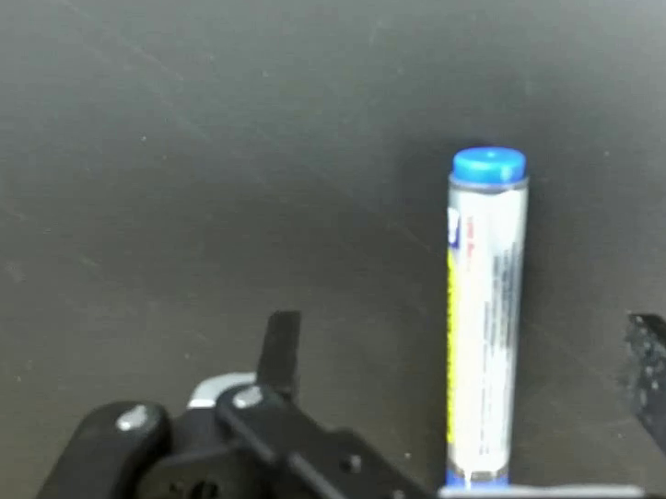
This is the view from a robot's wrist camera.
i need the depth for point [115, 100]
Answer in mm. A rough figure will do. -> approximately 180 millimetres
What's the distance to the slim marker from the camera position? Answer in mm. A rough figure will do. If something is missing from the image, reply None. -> approximately 171 millimetres
